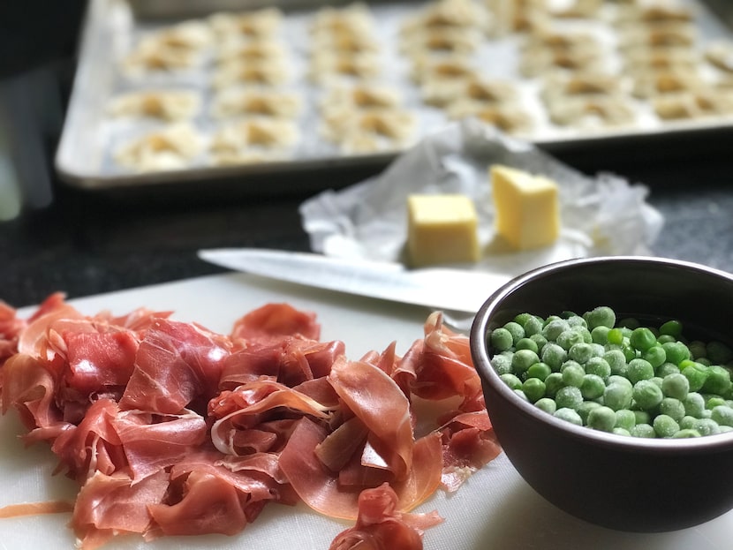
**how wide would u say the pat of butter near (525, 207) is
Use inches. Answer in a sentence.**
In reality, the pat of butter near (525, 207) is 1.3 in wide.

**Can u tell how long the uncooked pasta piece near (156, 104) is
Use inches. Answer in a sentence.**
The longest side of the uncooked pasta piece near (156, 104) is approximately 2.2 in.

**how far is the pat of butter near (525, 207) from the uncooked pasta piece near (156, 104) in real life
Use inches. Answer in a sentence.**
The vector from the uncooked pasta piece near (156, 104) to the pat of butter near (525, 207) has a length of 11.4 in.

